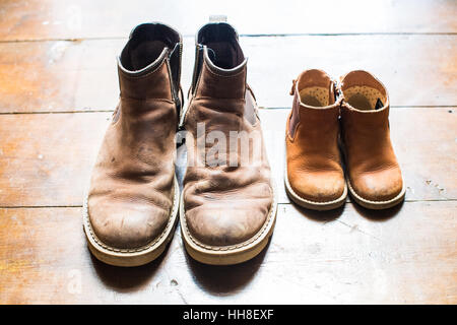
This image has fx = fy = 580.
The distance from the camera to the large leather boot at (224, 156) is 697 millimeters.
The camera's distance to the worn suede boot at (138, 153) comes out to 693 millimeters.
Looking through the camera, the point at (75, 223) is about 708 millimeters away.
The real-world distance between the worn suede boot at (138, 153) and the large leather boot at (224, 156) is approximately 104 millimeters.
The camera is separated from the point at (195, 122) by 711 millimeters.
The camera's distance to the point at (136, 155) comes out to 693 millimeters.
